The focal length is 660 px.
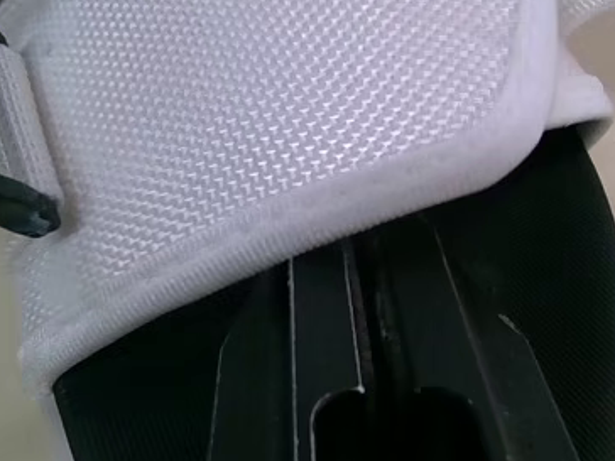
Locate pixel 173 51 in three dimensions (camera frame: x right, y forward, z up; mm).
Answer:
(-17, 82, 23)

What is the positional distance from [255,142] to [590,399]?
5.4cm

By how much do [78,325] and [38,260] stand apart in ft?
0.039

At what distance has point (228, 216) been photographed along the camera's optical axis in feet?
0.253

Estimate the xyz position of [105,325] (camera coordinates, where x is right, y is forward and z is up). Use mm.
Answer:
(-25, 81, -11)

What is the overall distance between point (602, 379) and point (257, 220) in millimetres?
51

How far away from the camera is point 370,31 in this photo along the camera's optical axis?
79 mm

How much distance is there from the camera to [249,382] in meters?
0.062

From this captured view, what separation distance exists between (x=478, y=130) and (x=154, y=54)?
42 millimetres

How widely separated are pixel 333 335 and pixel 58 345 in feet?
0.132

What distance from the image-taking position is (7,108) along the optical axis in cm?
8.2

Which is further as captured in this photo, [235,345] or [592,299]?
[592,299]

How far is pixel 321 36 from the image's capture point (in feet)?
0.260

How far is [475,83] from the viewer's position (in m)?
0.078

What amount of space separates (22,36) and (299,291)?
0.059 m

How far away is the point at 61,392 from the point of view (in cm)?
8.8

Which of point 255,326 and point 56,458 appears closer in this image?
point 255,326

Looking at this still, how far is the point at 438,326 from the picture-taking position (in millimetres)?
64

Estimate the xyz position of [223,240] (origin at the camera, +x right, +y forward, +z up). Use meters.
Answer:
(-0.010, 0.077, -0.001)

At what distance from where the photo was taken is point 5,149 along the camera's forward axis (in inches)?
3.12
